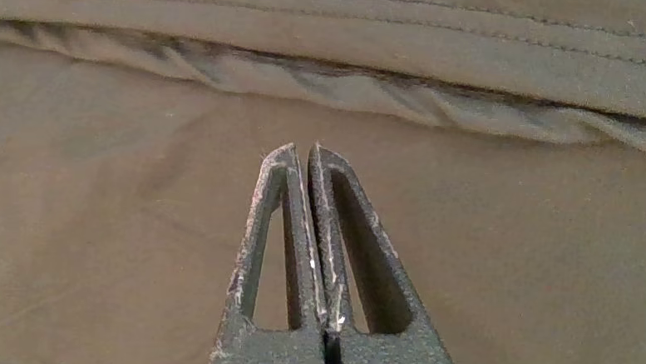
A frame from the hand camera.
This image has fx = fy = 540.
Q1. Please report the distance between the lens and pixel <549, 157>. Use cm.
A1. About 18.6 centimeters

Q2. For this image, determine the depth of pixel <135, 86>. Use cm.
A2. About 21.2 centimeters

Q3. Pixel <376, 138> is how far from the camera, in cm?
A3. About 19.7 centimeters

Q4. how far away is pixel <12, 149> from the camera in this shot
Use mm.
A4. About 219 millimeters

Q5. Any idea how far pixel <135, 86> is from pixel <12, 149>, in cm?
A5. About 6.3 centimeters

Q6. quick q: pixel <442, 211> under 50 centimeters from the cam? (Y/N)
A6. Y

